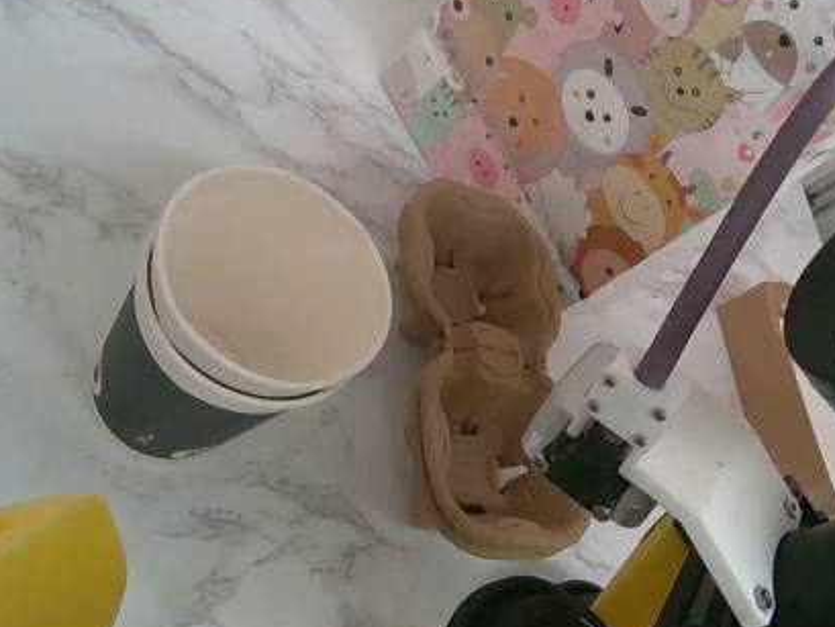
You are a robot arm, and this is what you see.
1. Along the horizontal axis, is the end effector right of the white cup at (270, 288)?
yes
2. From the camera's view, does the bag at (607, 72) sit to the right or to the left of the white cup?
right
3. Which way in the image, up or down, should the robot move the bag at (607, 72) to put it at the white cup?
down
